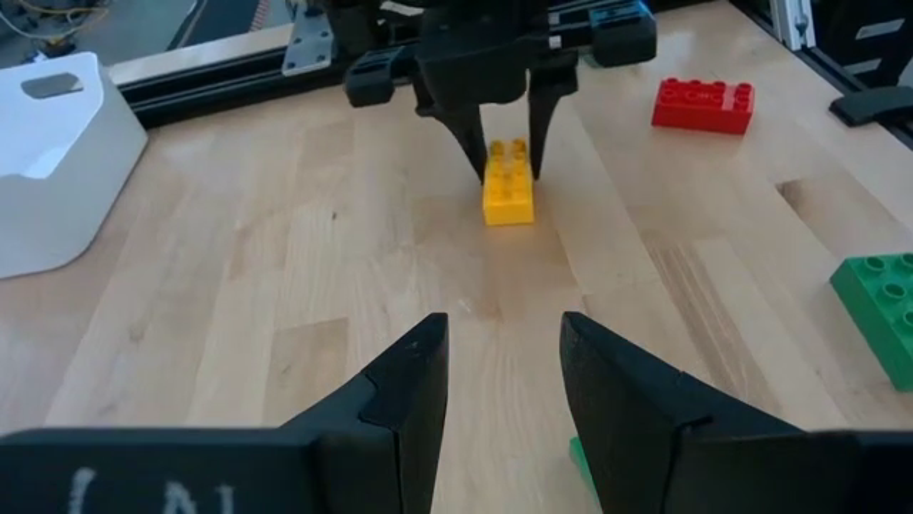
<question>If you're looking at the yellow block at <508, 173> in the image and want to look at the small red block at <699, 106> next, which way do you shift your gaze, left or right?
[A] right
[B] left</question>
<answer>A</answer>
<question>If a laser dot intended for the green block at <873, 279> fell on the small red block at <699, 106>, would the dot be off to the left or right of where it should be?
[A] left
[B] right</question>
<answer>A</answer>
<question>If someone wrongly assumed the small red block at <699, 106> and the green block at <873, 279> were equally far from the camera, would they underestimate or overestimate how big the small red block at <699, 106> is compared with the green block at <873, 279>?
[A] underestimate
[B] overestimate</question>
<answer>A</answer>
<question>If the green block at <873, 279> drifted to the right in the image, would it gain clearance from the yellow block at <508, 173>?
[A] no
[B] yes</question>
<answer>B</answer>
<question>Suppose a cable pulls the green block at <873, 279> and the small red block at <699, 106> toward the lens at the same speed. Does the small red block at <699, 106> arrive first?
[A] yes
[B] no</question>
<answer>B</answer>
